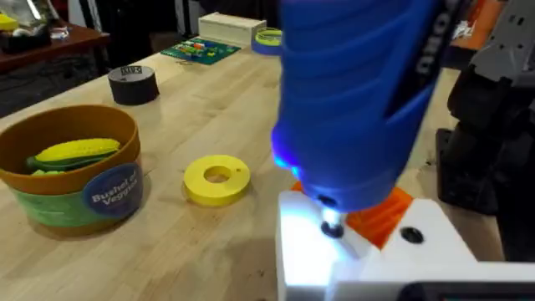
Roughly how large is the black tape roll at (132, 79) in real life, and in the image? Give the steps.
Physical span ≈ 8.0 cm
Edge pixels: (112, 89), (155, 80)
Span in the image = √((155 − 112)² + (89 − 80)²) = 44 px
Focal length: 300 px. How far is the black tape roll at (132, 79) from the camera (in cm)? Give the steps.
Depth = focal length × physical span / span in the image = 300 × 8.0 / 44 = 54.5 cm
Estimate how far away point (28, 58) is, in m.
1.080
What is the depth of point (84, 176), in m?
0.284
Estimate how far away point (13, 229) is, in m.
0.342
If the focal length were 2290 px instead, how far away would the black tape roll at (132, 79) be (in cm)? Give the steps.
Depth = focal length × physical span / span in the image = 2290 × 8.0 / 44 = 416.4 cm
